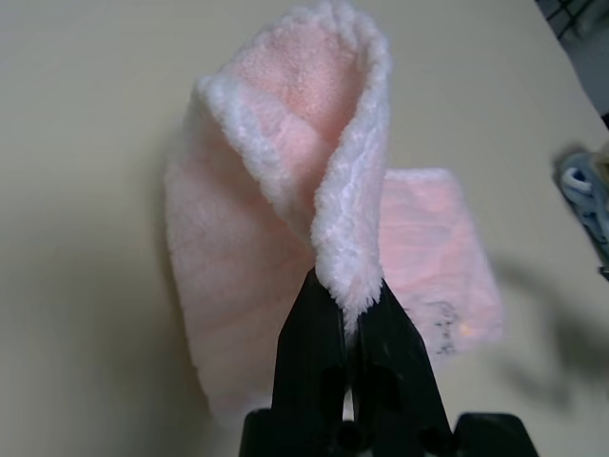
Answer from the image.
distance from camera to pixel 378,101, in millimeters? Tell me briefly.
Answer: Approximately 110 mm.
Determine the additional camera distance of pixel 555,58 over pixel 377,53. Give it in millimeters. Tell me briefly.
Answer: About 483 mm further away.
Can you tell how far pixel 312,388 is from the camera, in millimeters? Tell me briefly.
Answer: Maybe 70 mm.
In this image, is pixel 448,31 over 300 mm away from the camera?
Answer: yes
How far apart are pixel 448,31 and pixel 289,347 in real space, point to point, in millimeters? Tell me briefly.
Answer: Estimated: 499 mm.
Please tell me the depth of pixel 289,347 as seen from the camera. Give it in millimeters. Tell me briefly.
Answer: Estimated at 80 mm.
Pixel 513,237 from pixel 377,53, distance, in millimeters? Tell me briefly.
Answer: ~297 mm
